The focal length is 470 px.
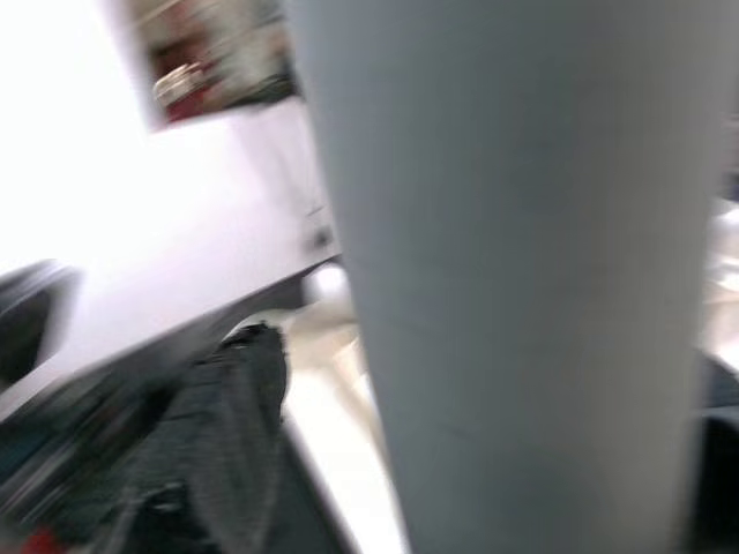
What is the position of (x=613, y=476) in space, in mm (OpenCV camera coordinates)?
(30, 26, 58)

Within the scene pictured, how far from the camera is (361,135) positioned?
54 mm

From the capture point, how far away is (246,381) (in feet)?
0.260

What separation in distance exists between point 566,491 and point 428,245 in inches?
1.41

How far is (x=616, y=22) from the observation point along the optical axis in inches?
1.76

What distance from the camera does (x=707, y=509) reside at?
60mm

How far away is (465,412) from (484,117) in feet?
0.113

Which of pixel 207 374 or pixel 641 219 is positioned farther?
pixel 207 374

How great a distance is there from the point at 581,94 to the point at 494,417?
0.037 m

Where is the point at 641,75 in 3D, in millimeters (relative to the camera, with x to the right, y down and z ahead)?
(27, -19, 47)

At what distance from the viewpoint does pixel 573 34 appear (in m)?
0.045

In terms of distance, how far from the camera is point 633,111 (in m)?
0.048

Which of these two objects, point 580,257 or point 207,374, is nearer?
point 580,257

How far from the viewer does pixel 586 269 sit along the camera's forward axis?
52 mm

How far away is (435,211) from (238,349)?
51 millimetres

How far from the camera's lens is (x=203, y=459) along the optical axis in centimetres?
6.1

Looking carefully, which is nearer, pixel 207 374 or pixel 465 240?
pixel 465 240
